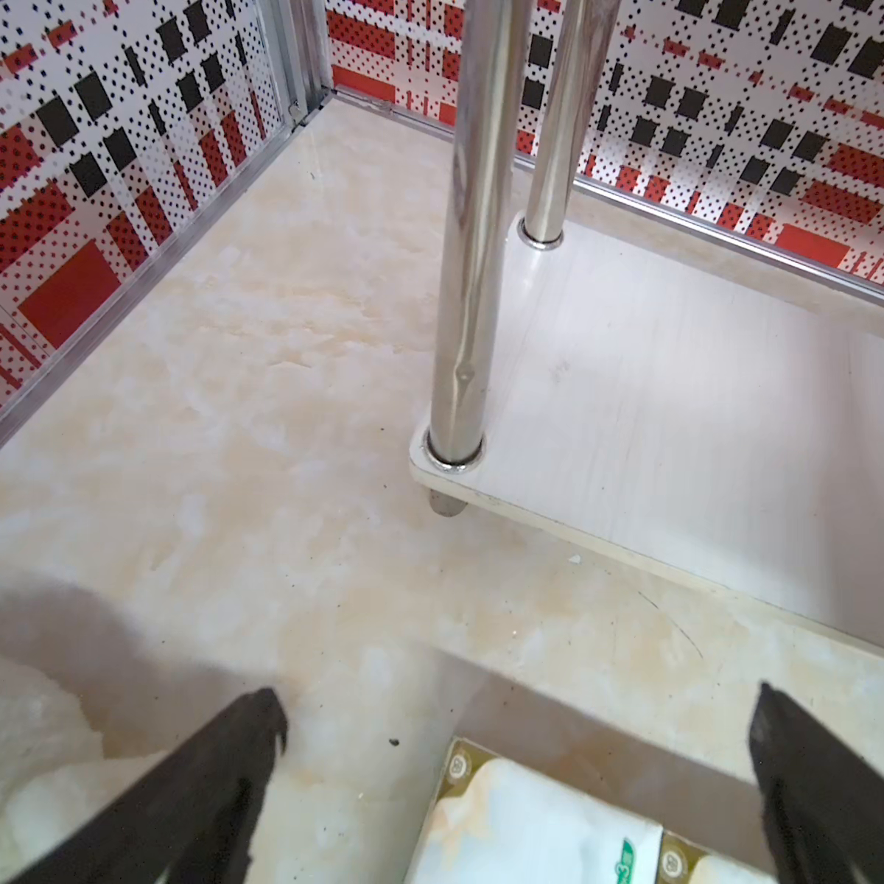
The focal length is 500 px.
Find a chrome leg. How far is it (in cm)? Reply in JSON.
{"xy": [483, 44], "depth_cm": 9.5}
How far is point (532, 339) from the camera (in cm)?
28.4
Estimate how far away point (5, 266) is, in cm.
30.5
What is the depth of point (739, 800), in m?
0.25
